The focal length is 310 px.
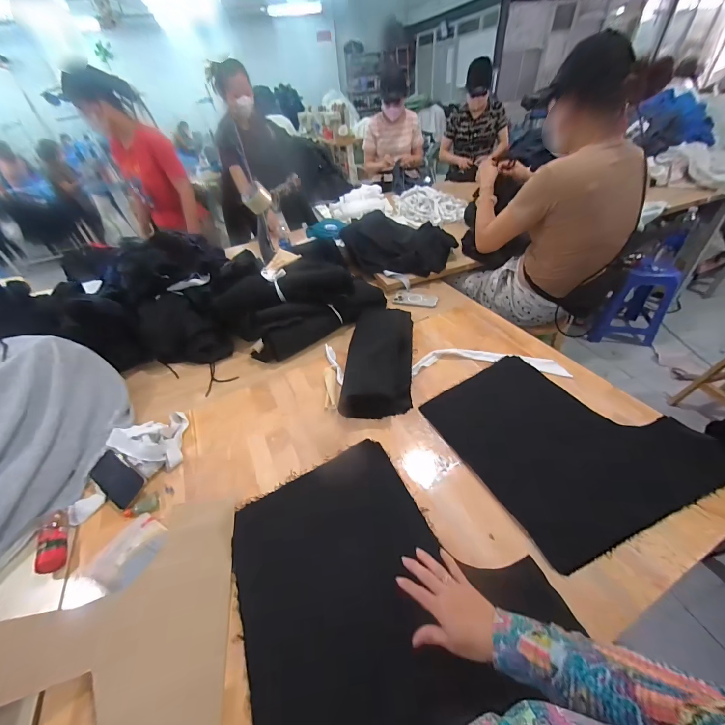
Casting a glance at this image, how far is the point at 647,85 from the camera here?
745mm

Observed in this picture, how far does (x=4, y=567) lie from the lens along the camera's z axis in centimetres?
57.1

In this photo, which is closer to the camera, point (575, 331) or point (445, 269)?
point (445, 269)

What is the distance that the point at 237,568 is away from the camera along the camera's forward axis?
526 millimetres

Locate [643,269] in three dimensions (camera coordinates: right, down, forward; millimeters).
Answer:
(1675, -555, 1830)

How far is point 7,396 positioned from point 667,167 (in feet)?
9.222

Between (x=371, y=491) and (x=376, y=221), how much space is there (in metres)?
1.183

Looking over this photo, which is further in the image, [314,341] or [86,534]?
[314,341]

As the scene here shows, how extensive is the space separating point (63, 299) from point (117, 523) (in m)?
0.687

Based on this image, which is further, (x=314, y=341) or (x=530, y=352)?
(x=314, y=341)

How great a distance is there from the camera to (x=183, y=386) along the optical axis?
896mm

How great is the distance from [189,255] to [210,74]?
4.658 feet

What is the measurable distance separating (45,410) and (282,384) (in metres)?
0.530

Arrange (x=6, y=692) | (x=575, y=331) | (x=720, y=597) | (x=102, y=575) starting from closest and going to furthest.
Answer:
(x=6, y=692) → (x=102, y=575) → (x=720, y=597) → (x=575, y=331)

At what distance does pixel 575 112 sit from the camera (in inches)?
33.90

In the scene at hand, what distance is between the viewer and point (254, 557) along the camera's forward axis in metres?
0.527

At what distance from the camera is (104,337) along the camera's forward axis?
92.1cm

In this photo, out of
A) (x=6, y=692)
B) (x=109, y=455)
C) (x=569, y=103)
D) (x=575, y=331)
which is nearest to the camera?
(x=6, y=692)

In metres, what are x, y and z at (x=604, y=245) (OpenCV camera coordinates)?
(0.723, -0.349, 0.917)

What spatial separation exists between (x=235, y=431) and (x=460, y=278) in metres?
1.039

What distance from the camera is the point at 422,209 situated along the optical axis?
64.57 inches

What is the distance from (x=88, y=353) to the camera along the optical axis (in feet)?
2.698

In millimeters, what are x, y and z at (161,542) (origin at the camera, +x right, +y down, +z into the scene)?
(-381, 341, 582)
